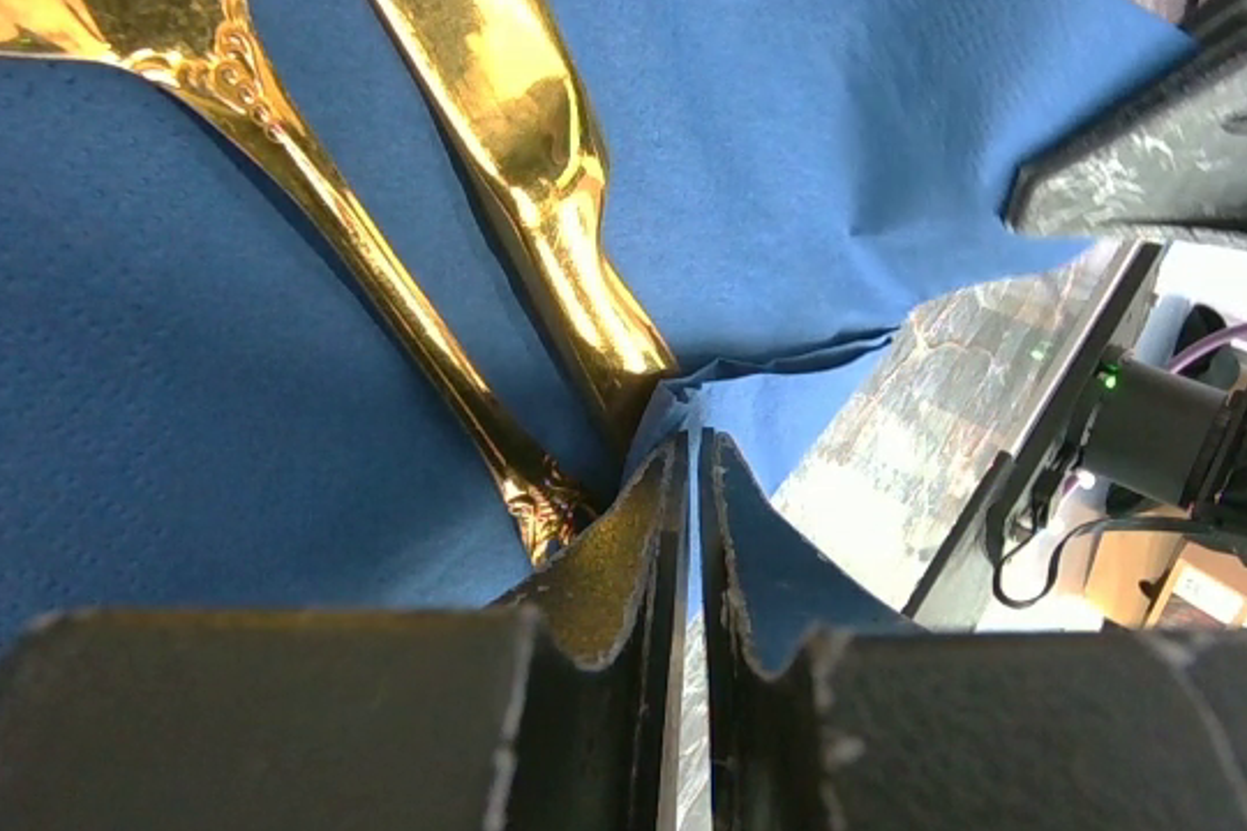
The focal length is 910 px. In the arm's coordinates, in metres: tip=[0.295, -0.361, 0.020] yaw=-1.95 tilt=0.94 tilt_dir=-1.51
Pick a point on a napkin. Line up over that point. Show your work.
Napkin: pixel (823, 26)
Where the gripper would land: (641, 429)
Gap right in the image ≈ 0.046 m
Gap up in the image ≈ 0.060 m
Image right, in the arm's axes = (cos(yaw), sin(yaw)) = (cos(-1.95), sin(-1.95)) = (-0.370, -0.929)
Image up, in the arm's axes = (-sin(yaw), cos(yaw)) = (0.929, -0.370)
Move = gap right × image right + gap up × image up = 0.046 × (-0.370, -0.929) + 0.060 × (0.929, -0.370) = (0.039, -0.065) m
Target = tip + move = (0.295, -0.361) + (0.039, -0.065) = (0.334, -0.426) m
Distance to move = √(0.039² + (-0.065)²) = 0.076 m
Lined up to begin with (within 0.02 m)? 0.076 ≥ 0.02, so no
